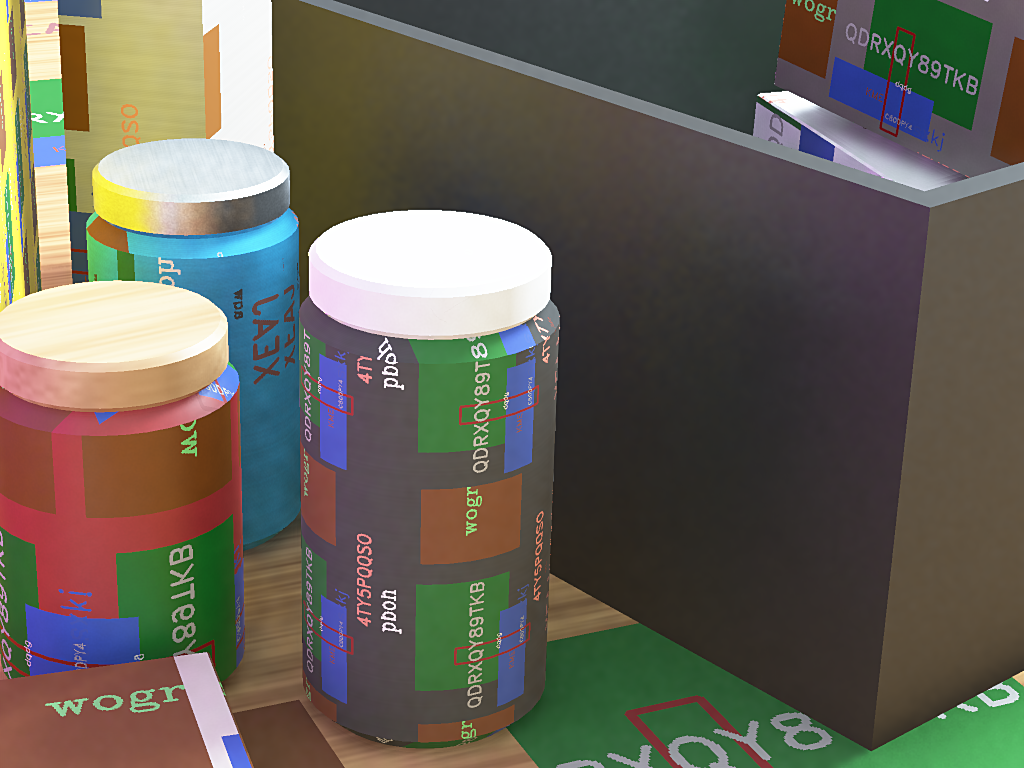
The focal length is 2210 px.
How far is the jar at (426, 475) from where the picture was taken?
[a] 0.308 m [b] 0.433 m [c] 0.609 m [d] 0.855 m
[c]
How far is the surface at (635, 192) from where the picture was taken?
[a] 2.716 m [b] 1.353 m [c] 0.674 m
[c]
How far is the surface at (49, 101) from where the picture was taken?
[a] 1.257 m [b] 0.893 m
[a]
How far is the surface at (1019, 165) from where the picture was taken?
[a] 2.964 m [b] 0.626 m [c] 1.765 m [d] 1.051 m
[b]
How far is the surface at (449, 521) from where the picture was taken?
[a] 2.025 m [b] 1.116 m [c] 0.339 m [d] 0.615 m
[d]
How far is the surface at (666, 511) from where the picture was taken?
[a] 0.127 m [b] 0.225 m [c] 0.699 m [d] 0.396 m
[c]
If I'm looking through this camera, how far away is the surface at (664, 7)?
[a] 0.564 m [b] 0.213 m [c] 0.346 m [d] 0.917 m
[d]
